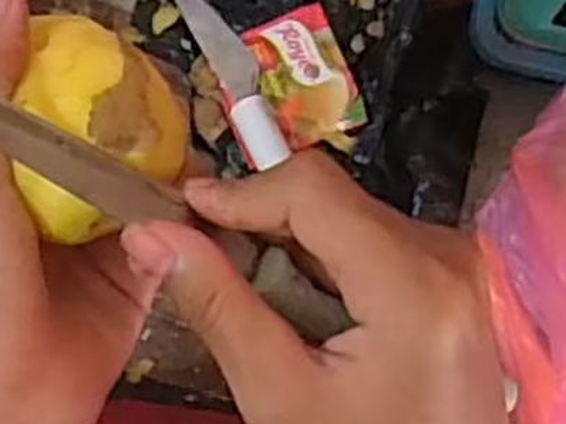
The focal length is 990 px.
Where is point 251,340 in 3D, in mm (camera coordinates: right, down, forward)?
(-9, 34, 263)

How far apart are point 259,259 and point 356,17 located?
35.7cm

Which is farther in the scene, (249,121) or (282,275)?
(249,121)

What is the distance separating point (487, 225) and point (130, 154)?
1.129 ft

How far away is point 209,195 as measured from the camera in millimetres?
278

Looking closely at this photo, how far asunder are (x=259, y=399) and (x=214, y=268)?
0.122ft

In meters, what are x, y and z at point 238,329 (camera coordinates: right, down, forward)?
(-0.012, 0.031, 0.263)

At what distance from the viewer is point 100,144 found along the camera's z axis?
274mm

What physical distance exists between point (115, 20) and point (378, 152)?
0.603 feet

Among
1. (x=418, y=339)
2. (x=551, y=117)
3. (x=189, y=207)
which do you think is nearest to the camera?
(x=418, y=339)

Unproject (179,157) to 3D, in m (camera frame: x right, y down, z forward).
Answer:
(-0.031, -0.016, 0.294)

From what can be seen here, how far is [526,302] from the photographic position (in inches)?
22.50

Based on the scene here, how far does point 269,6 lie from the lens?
0.618 m

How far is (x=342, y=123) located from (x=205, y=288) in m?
0.359

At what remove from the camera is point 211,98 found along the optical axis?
620 millimetres

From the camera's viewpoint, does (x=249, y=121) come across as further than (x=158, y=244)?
Yes

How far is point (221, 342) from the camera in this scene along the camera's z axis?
0.264m

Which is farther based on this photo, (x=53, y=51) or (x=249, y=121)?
(x=249, y=121)

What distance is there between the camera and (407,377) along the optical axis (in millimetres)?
258

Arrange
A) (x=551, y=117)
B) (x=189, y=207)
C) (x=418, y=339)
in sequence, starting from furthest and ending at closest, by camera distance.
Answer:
1. (x=551, y=117)
2. (x=189, y=207)
3. (x=418, y=339)

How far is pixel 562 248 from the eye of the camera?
54.0 centimetres

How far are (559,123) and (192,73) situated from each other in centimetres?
21.9

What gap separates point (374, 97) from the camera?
62.0cm
